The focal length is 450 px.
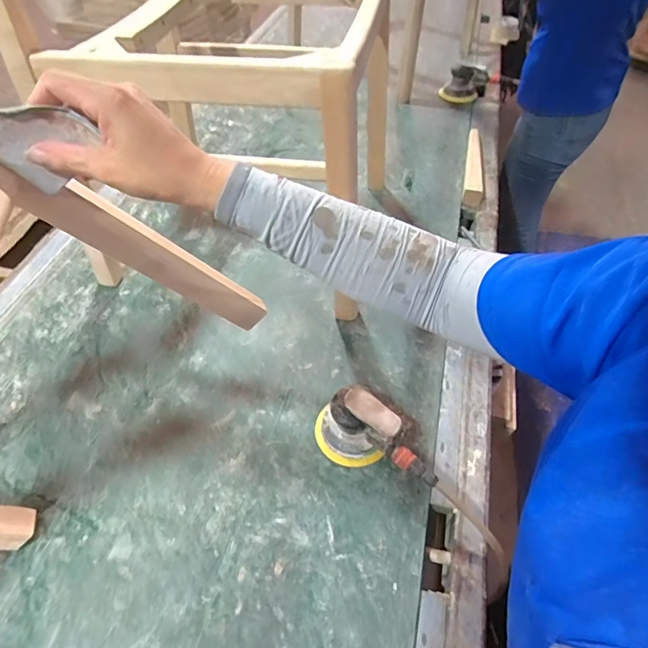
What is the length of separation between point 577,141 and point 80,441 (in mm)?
1422

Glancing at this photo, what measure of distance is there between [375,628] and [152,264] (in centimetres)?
49.7

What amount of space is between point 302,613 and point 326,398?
30.7 cm

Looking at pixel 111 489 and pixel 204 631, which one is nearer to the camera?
pixel 204 631

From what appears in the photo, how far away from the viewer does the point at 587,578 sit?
235 mm

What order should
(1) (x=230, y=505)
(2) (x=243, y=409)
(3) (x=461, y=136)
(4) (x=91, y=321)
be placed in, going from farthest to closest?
(3) (x=461, y=136)
(4) (x=91, y=321)
(2) (x=243, y=409)
(1) (x=230, y=505)

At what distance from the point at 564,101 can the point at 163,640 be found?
1532 millimetres

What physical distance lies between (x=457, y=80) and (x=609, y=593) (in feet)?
5.28

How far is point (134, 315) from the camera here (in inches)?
34.83

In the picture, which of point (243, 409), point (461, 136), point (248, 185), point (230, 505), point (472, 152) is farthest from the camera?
point (461, 136)

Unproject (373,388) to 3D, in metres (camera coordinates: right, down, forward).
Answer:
(0.087, 0.110, 0.773)

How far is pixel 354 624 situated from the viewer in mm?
554

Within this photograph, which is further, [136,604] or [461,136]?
[461,136]

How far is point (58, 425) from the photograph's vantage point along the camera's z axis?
74.3 centimetres

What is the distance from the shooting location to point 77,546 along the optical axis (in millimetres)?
630

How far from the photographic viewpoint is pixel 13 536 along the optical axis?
602mm

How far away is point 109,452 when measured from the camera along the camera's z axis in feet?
2.33

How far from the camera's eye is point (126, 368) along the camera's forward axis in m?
0.81

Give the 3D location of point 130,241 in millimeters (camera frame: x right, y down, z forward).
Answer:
(-169, -73, 414)

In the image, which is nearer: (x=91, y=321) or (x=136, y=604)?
(x=136, y=604)

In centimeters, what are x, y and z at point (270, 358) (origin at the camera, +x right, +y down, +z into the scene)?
(-9.5, 6.2, 82.3)

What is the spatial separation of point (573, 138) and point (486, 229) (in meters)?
0.50

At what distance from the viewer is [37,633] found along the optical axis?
570 millimetres
